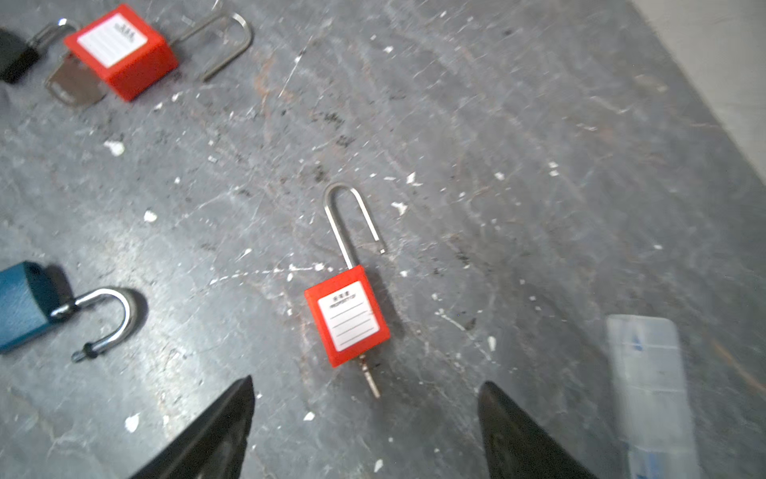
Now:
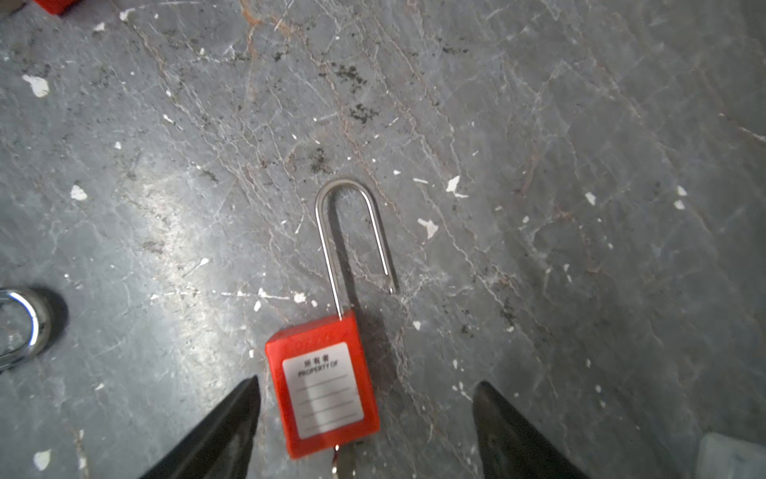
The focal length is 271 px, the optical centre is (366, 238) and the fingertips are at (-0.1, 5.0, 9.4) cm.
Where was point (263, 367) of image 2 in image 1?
[298, 320]
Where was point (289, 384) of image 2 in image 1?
[325, 314]
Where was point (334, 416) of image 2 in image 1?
[358, 331]
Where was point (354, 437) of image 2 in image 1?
[374, 346]
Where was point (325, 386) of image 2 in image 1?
[349, 313]
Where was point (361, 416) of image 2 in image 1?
[377, 329]
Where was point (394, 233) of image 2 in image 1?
[378, 214]
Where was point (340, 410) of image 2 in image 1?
[362, 327]
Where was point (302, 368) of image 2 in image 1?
[332, 302]
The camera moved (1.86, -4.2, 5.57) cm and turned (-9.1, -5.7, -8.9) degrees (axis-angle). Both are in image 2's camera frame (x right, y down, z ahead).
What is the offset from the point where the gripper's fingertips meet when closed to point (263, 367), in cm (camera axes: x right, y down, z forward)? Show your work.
Same point in image 1: (298, 320)
Lens distortion: small
Corrected for the turn = (298, 320) rotated by (9.1, 5.7, 8.9) degrees = (320, 265)
Disparity in y = 265 - 367 = -102 px
Pixels from centre = 265 - 238 = 27 px
Depth = (focal length × move down - pixels from centre × move ahead) / disparity = (271 × (-4.2) - 27 × 5.57) / (-102) = (-1138.2 - 150.39) / (-102) = -1288.59 / (-102) = 12.6 cm
Right of the camera ≈ -4.8 cm
Down from the camera ≈ 5.6 cm
Offset = (right, down, depth) - fingertips = (-4.8, 5.6, 12.6) - (-0.1, 5.0, 9.4) = (-4.7, 0.6, 3.2) cm
Between the fingers? no
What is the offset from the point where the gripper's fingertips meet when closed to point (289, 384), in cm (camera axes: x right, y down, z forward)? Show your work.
Same point in image 1: (325, 314)
Lens distortion: small
Corrected for the turn = (325, 314) rotated by (9.1, 5.7, 8.9) degrees = (345, 264)
Disparity in y = 264 - 384 = -120 px
Pixels from centre = 264 - 238 = 26 px
Depth = (focal length × move down - pixels from centre × move ahead) / disparity = (271 × (-4.2) - 26 × 5.57) / (-120) = (-1138.2 - 144.82) / (-120) = -1283.02 / (-120) = 10.7 cm
Right of the camera ≈ -3.0 cm
Down from the camera ≈ 5.4 cm
Offset = (right, down, depth) - fingertips = (-3.0, 5.4, 10.7) - (-0.1, 5.0, 9.4) = (-2.9, 0.4, 1.3) cm
Between the fingers? maybe
